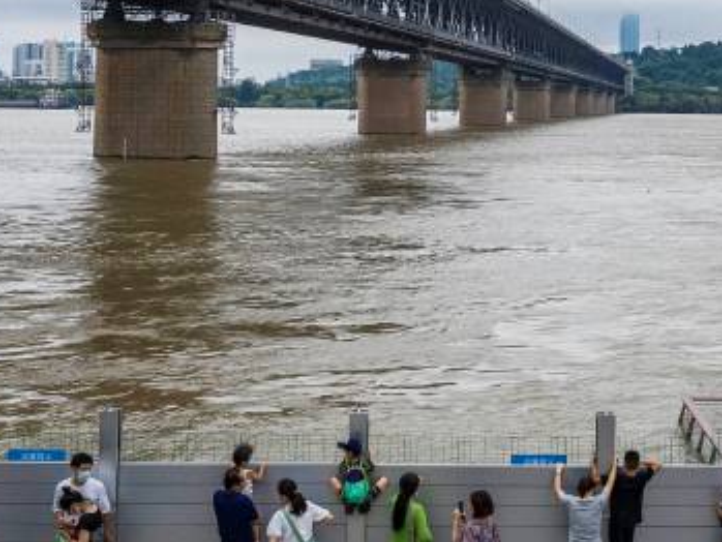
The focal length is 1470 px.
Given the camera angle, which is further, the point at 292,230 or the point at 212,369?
the point at 292,230

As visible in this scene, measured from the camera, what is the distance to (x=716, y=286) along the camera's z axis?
3855 cm

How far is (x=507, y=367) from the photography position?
27.3 meters

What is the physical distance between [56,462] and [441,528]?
3396 mm

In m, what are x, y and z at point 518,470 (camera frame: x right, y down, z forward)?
(1.36, 1.73, 12.76)

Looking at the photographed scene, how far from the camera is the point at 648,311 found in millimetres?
34196

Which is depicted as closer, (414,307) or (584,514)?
(584,514)

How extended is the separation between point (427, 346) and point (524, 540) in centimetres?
1670

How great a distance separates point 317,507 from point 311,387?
12.6 m

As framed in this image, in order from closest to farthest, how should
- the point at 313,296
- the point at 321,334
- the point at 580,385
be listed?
the point at 580,385, the point at 321,334, the point at 313,296

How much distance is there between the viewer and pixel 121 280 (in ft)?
130

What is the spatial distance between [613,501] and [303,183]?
6697 cm

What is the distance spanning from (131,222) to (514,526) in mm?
43802

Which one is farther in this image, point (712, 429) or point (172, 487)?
point (712, 429)

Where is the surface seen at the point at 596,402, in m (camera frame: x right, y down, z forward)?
(3.85, 2.16, 23.95)

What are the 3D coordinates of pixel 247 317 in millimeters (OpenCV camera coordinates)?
(-2481, 1020, 33140)

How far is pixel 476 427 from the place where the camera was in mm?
22381

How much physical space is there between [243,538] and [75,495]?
1411 mm

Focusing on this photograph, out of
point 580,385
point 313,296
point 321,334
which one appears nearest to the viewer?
point 580,385

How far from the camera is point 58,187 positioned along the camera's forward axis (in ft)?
245

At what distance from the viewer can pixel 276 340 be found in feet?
99.1

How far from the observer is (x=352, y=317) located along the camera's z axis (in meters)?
33.0

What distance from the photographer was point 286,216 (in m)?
58.2
